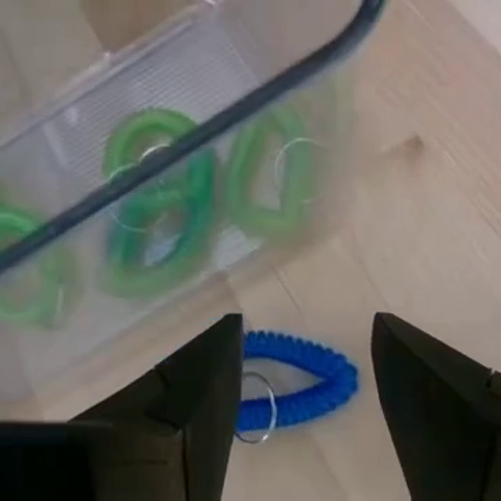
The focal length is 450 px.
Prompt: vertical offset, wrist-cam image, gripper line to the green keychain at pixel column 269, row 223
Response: The green keychain at pixel column 269, row 223 is 5 mm up.

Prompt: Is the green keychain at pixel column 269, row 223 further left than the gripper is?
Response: yep

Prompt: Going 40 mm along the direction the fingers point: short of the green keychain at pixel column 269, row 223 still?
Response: yep

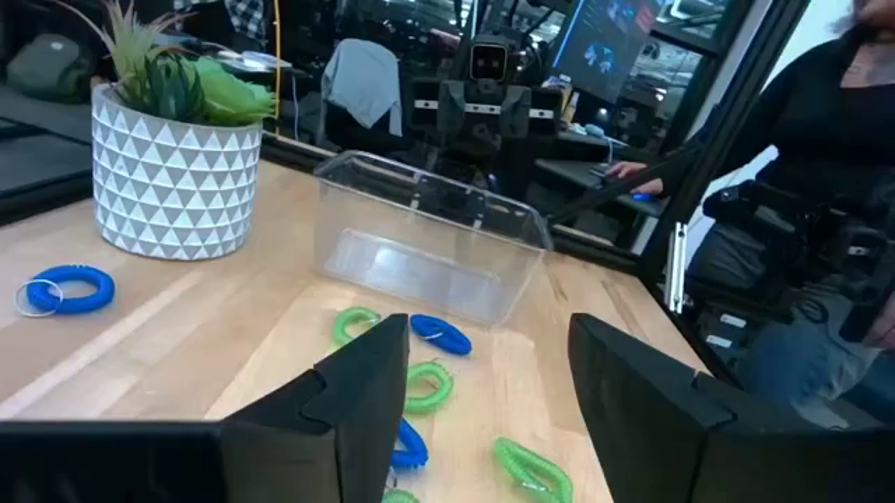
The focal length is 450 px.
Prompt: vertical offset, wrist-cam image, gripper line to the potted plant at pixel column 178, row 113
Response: The potted plant at pixel column 178, row 113 is 40 mm up.

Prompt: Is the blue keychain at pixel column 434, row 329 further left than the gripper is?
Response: yep

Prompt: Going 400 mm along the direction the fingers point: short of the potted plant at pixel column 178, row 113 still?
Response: nope

